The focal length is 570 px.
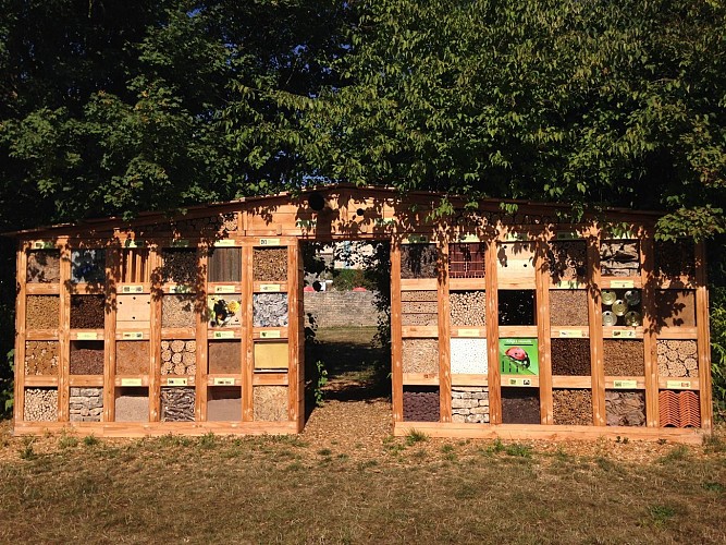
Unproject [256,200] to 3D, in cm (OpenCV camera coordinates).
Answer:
(-156, -106, 837)

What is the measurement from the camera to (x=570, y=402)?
25.8 ft

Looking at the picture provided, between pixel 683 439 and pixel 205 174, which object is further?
pixel 205 174

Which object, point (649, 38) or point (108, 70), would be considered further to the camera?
point (108, 70)

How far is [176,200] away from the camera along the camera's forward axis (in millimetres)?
8258

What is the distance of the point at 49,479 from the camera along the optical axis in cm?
651

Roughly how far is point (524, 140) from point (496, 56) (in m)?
1.24

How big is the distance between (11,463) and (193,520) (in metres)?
3.50

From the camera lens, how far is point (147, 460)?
716 centimetres

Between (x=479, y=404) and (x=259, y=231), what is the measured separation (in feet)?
13.2

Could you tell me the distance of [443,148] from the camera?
787cm

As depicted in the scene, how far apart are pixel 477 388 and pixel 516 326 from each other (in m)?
1.03

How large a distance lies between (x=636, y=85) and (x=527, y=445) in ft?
17.0

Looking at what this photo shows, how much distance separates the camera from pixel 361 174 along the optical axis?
27.7 ft

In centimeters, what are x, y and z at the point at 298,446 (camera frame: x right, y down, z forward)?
(-88, 237, 780)

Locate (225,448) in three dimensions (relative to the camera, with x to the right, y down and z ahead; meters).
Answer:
(-1.84, 2.36, 7.67)

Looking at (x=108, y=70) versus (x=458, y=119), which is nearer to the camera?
(x=458, y=119)

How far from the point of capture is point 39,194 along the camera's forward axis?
31.8 ft

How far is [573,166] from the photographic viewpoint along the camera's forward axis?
24.9 ft

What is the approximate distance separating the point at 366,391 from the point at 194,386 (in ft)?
14.6

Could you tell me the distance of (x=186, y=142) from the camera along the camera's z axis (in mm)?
8625
